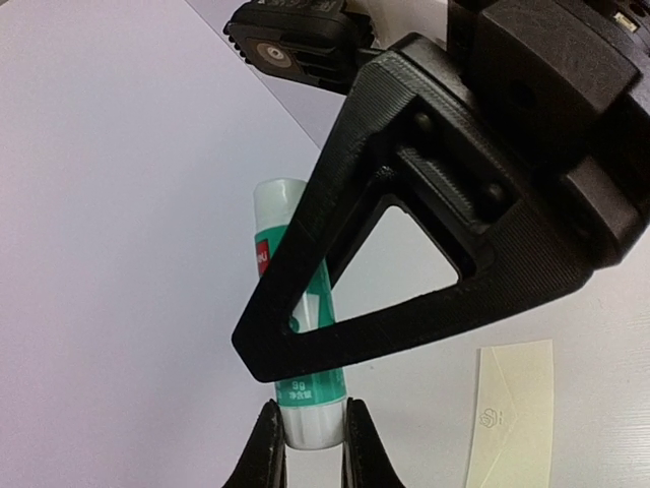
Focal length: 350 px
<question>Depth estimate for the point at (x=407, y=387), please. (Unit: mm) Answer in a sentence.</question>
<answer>The camera is separated from the point at (x=407, y=387) by 504 mm.</answer>
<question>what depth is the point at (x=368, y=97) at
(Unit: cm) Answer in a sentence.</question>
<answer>In camera coordinates, the point at (x=368, y=97) has a depth of 6.8 cm.</answer>
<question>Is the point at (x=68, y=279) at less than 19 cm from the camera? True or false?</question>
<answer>False.</answer>
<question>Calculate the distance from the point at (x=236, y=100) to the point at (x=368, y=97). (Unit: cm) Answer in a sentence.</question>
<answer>distance from the point at (x=236, y=100) to the point at (x=368, y=97) is roughly 75.4 cm</answer>
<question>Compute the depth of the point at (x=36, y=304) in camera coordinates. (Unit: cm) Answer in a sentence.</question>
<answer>The point at (x=36, y=304) sits 39.0 cm from the camera.</answer>
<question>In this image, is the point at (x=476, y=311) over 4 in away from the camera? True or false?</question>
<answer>False.</answer>
